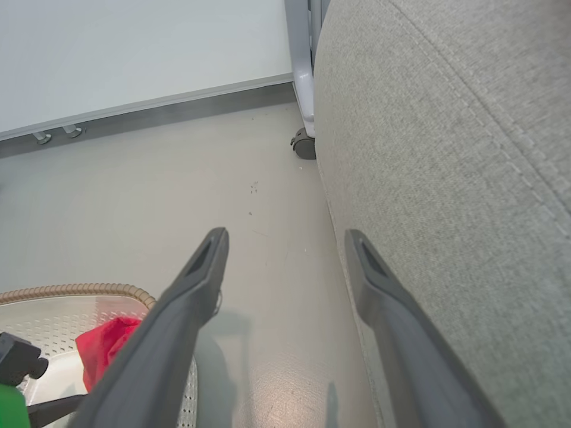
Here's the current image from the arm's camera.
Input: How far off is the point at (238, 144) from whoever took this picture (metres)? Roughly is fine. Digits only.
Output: 0.63
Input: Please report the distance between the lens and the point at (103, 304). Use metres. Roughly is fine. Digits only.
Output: 0.31
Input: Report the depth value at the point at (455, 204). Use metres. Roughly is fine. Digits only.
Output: 0.12
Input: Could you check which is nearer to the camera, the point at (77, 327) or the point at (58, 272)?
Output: point at (77, 327)
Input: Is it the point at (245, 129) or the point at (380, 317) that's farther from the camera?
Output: point at (245, 129)
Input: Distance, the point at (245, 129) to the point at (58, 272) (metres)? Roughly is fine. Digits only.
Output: 0.46
